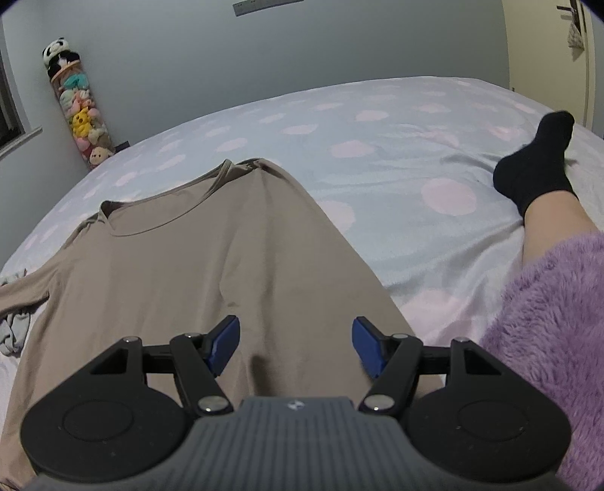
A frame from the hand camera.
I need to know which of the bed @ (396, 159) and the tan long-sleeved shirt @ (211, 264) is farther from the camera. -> bed
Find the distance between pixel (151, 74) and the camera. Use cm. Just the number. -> 133.0
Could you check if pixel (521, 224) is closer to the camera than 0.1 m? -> No
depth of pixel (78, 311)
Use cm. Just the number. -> 25.0
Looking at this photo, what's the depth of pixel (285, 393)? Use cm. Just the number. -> 16.4
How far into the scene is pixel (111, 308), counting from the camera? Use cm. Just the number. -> 24.5
